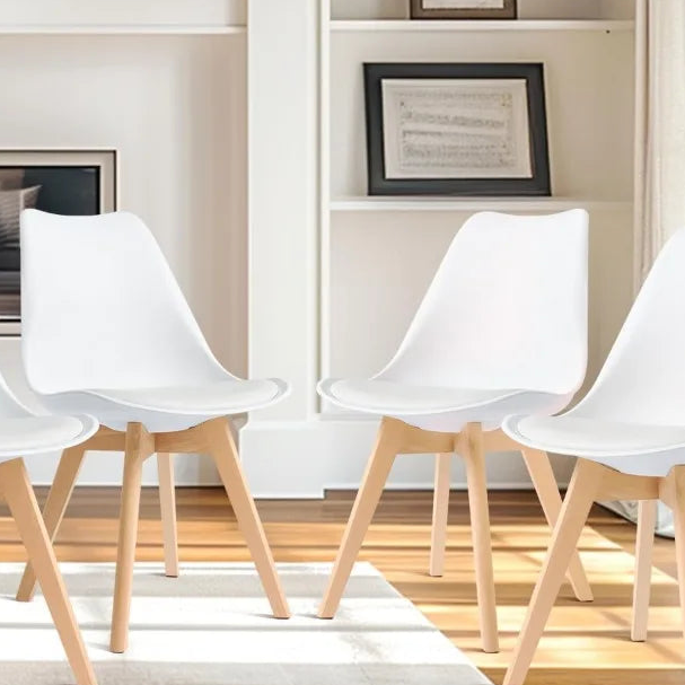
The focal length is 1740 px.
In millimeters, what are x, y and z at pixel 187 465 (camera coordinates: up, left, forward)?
(-364, 458, 5158)

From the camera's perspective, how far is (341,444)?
513cm

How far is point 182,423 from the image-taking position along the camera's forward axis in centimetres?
340

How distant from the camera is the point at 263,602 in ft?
11.9

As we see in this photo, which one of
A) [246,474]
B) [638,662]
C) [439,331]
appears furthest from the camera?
[246,474]

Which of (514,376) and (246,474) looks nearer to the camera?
(514,376)

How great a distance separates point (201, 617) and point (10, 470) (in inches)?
27.7

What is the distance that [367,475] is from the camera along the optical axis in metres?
3.51

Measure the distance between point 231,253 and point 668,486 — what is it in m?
2.40

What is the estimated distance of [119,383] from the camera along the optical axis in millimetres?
3800

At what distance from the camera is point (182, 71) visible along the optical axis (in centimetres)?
509

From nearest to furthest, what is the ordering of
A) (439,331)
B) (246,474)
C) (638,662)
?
(638,662) < (439,331) < (246,474)

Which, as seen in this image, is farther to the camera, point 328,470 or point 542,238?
point 328,470

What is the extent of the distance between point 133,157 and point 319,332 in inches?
30.4

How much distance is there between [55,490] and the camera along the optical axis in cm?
362

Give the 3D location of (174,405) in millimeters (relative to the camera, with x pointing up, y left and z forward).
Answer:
(-123, 328, 3391)

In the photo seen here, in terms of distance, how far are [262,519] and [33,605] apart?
3.73 feet

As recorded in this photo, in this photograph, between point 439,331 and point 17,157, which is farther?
point 17,157

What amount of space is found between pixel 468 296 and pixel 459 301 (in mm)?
23

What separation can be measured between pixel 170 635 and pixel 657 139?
1896mm

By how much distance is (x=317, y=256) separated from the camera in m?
4.94

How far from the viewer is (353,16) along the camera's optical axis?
5145 mm

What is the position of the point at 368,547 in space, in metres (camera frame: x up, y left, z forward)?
(-0.50, -0.06, 4.26)
